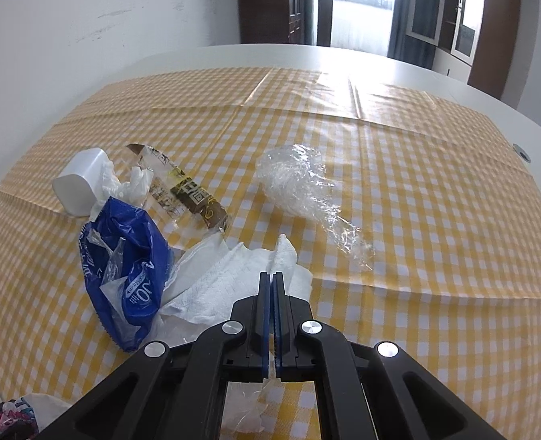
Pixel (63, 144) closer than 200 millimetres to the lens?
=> no
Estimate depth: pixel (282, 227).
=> Looks like 219 millimetres.
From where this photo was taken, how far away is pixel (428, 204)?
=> Roughly 233 millimetres.
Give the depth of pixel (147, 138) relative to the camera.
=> Close to 333 millimetres.
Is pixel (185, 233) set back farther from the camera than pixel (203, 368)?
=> yes
